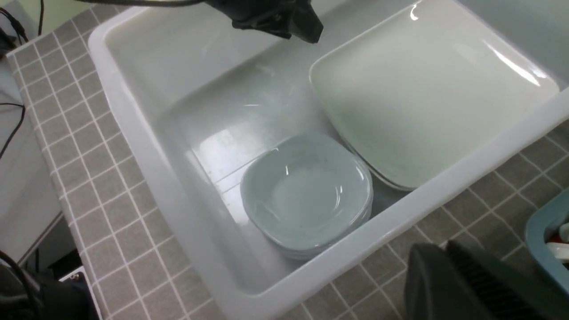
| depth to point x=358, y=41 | 55.5 cm. |
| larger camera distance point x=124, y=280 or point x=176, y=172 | Point x=124, y=280. |
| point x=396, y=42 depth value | 55.6 cm. |
